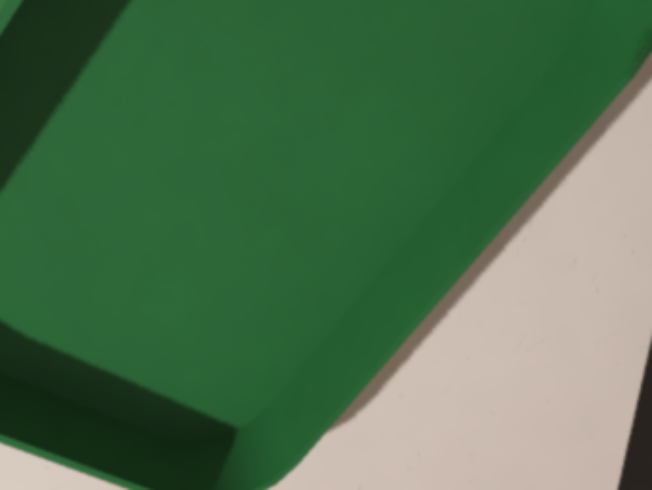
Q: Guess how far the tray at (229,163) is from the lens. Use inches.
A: 14.2 in
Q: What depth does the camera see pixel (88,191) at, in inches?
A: 13.7 in
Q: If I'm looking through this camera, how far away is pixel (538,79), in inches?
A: 15.2 in
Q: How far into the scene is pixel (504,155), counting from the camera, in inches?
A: 15.0 in
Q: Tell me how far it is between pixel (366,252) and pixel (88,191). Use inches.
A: 4.9 in
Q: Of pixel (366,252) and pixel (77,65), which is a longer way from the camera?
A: Pixel (366,252)
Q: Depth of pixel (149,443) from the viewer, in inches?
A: 16.0 in
